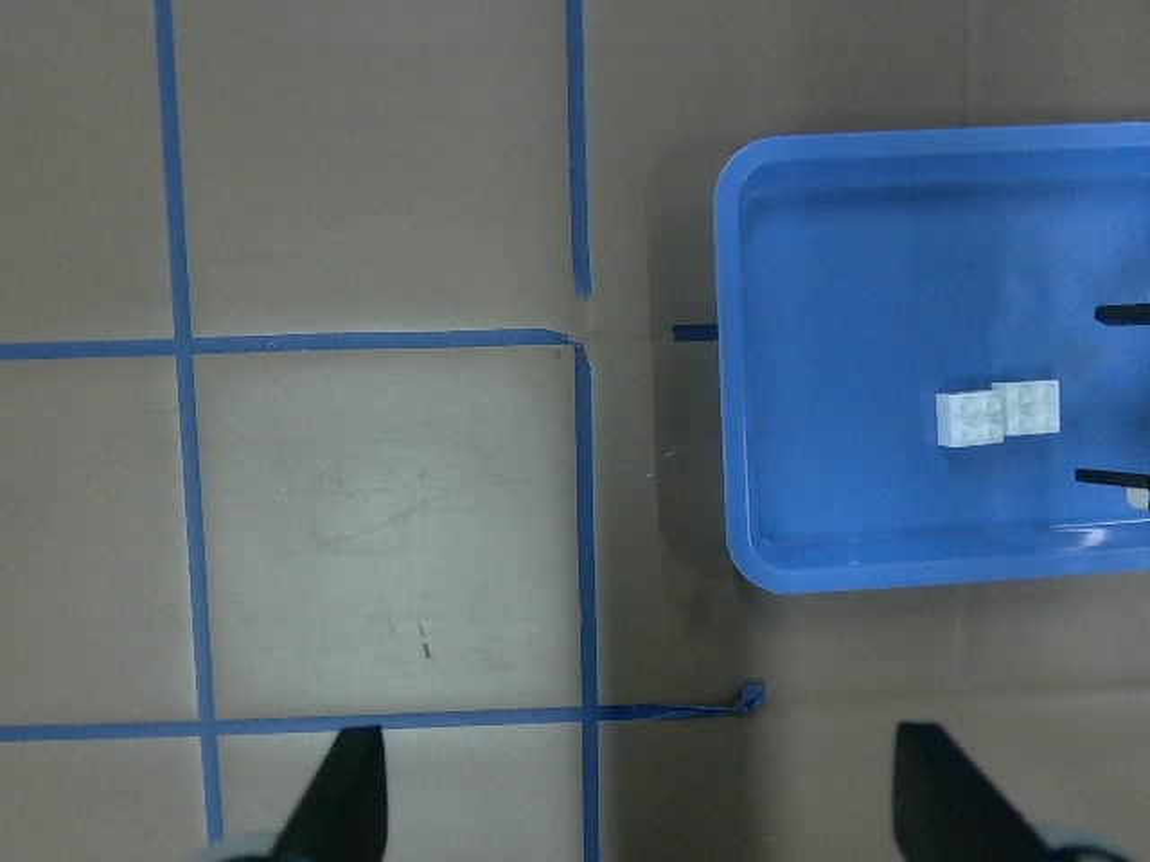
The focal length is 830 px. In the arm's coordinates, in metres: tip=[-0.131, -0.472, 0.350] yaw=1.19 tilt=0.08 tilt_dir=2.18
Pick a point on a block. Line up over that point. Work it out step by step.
Block: at (967, 413)
Where the gripper would land: (580, 499)
Gap right in the image ≈ 0.233 m
Gap up in the image ≈ 0.050 m
Image right, in the arm's axes = (cos(yaw), sin(yaw)) = (cos(1.19), sin(1.19)) = (0.372, 0.928)
Image up, in the arm's axes = (-sin(yaw), cos(yaw)) = (-0.928, 0.372)
Move = gap right × image right + gap up × image up = 0.233 × (0.372, 0.928) + 0.050 × (-0.928, 0.372) = (0.040, 0.235) m
Goal = tip + move = (-0.131, -0.472) + (0.040, 0.235) = (-0.091, -0.237) m
Distance to move = √(0.040² + 0.235²) = 0.238 m
Already lined up (within 0.02 m)? 0.238 ≥ 0.02, so no
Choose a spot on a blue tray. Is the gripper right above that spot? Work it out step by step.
Blue tray: at (901, 268)
Where the gripper would land: (580, 499)
Gap right in the image ≈ 0.200 m
Gap up in the image ≈ 0.139 m
Image right, in the arm's axes = (cos(yaw), sin(yaw)) = (cos(1.19), sin(1.19)) = (0.372, 0.928)
Image up, in the arm's axes = (-sin(yaw), cos(yaw)) = (-0.928, 0.372)
Move = gap right × image right + gap up × image up = 0.200 × (0.372, 0.928) + 0.139 × (-0.928, 0.372) = (-0.055, 0.237) m
Goal = tip + move = (-0.131, -0.472) + (-0.055, 0.237) = (-0.186, -0.235) m
Distance to move = √((-0.055)² + 0.237²) = 0.243 m
Lined up (within 0.02 m)? 0.243 ≥ 0.02, so no
